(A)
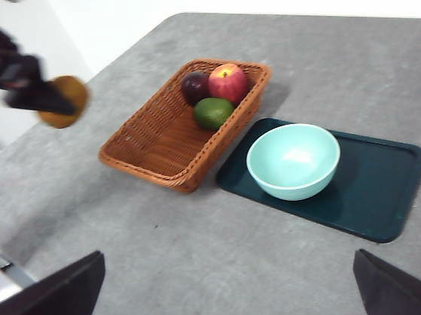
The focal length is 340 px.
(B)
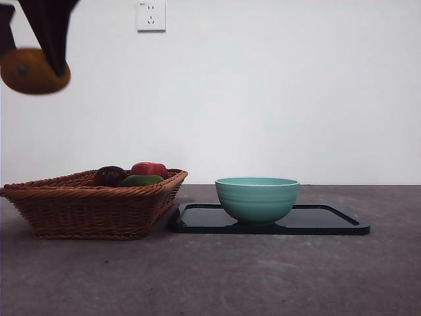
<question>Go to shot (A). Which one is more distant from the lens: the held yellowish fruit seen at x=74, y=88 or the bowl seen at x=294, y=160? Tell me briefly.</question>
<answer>Farther: the bowl</answer>
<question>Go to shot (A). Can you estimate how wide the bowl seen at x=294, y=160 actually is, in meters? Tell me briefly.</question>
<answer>Roughly 0.119 metres.</answer>
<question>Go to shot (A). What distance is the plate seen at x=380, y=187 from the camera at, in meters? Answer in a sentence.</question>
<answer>Its depth is about 0.444 metres.</answer>
